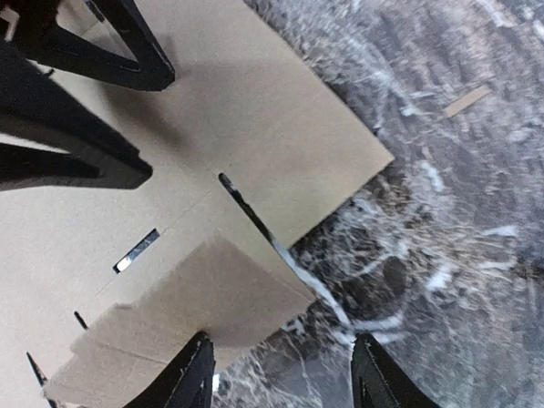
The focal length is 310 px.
Forward gap along the approach axis between gripper tips and the slit at pixel (124, 262), in inches?
1.5 inches in the pointing direction.
How far do I need to slide sideways to line up with the cardboard at pixel (246, 112), in inches?
Approximately 0.6 inches to the left.
Is the slit at pixel (124, 262) leftward or rightward of the gripper?
My answer: left.
What up/down adjustment of the end effector, in its own frame, centers it on the cardboard at pixel (246, 112), in inches?
Jog 2.4 inches up.
